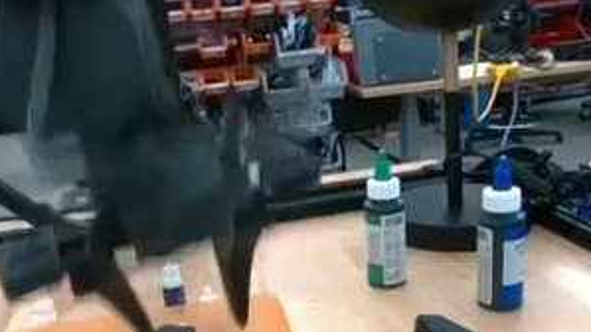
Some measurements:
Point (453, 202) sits 27.3in from the camera.
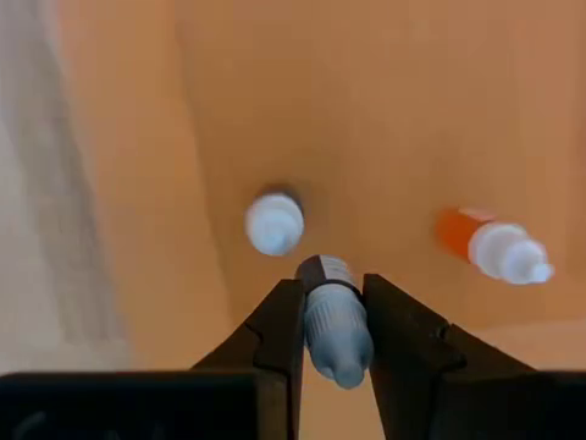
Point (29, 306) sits 6.4in from the camera.
